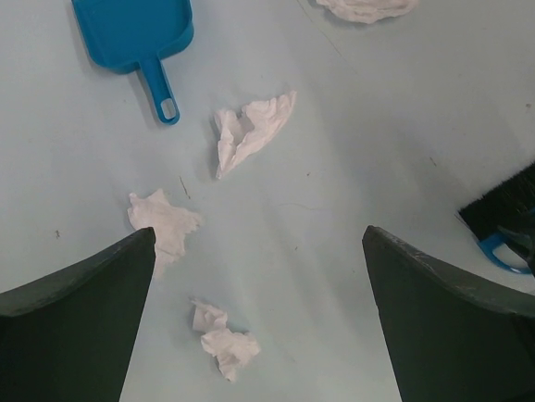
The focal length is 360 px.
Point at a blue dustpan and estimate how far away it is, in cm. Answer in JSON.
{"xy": [134, 18], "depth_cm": 38.8}
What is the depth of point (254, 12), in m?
0.38
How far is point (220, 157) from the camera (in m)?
0.35
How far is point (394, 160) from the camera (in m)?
0.34
